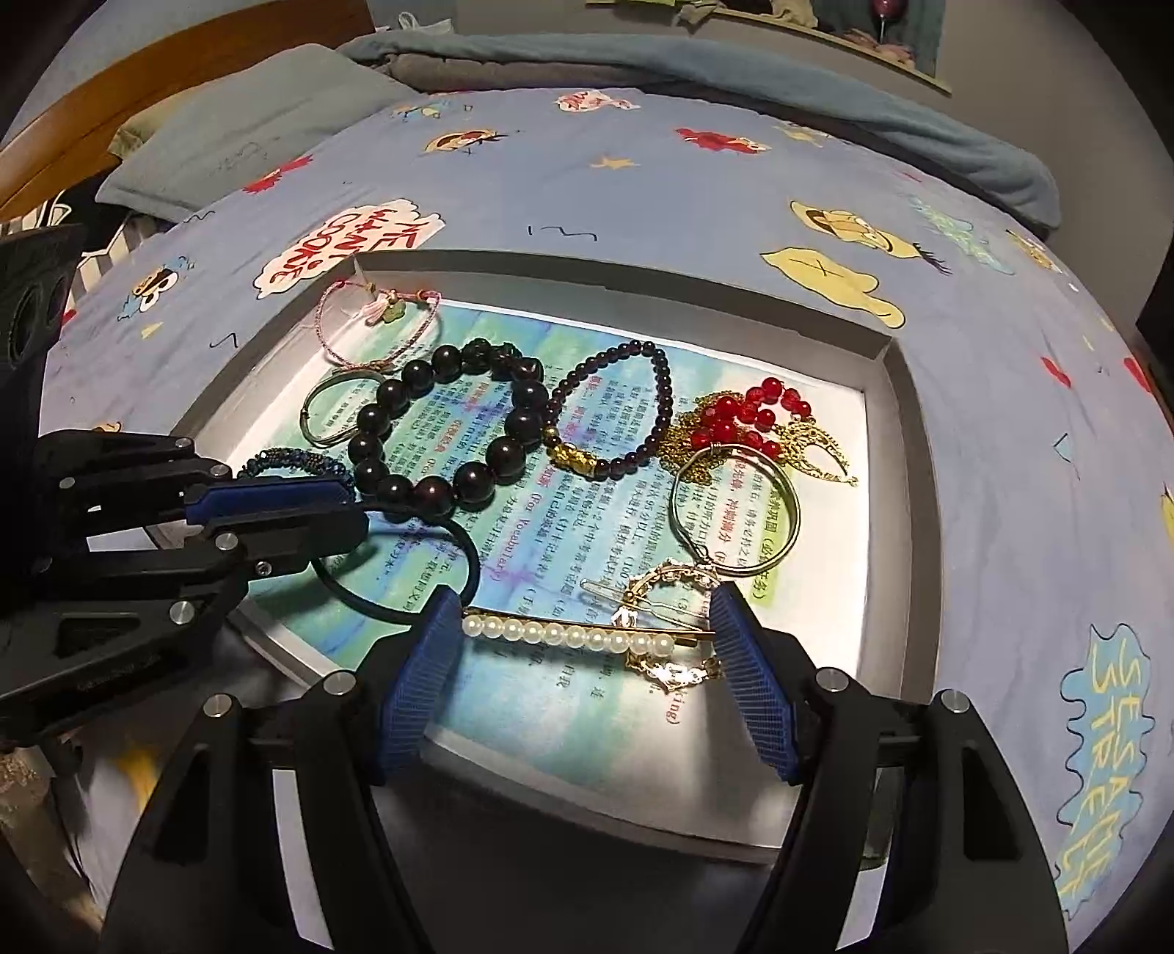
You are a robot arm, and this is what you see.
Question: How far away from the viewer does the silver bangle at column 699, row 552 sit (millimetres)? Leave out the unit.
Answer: 141

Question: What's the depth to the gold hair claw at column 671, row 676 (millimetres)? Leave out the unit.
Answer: 118

